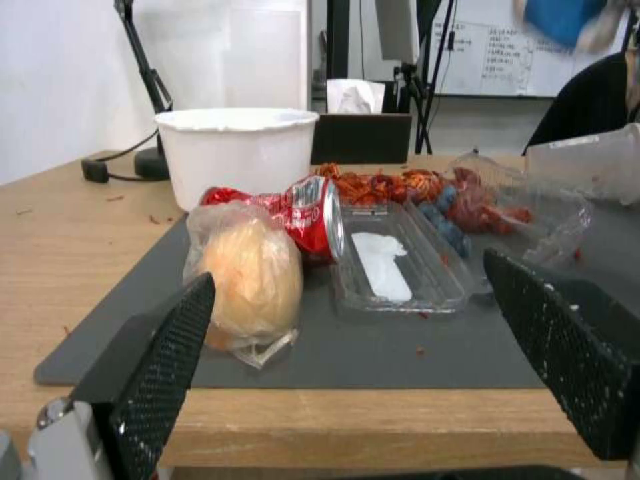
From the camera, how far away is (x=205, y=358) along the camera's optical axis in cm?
22.0

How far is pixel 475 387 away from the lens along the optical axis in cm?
20.0

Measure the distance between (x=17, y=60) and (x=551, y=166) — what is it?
42.34 inches

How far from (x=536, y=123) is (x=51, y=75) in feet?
10.514

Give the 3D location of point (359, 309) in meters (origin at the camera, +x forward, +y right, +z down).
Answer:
(0.242, 0.031, 0.035)

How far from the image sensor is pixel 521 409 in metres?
0.187

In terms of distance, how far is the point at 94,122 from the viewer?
2.543ft

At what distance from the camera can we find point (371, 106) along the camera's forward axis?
2.356 ft

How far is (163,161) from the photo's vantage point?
585mm

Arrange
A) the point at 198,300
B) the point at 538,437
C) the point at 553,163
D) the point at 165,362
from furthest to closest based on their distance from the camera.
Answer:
the point at 553,163
the point at 538,437
the point at 198,300
the point at 165,362

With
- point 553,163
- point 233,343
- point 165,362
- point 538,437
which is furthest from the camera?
point 553,163

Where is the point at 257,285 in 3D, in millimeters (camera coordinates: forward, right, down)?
(212, -39, 19)

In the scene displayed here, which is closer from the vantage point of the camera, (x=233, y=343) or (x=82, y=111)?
(x=233, y=343)

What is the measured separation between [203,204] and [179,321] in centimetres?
22.5

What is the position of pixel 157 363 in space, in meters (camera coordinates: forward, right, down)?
(0.081, -0.040, 0.022)

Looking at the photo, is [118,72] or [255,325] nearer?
[255,325]

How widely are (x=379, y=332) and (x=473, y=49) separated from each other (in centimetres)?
267.5

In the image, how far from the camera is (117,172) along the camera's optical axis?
2.057 ft

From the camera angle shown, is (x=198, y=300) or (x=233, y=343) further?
(x=233, y=343)

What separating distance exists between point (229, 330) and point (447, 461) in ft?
0.460

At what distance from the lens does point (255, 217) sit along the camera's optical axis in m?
0.238

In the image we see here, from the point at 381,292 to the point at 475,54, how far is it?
2637 mm

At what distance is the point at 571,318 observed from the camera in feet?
0.259
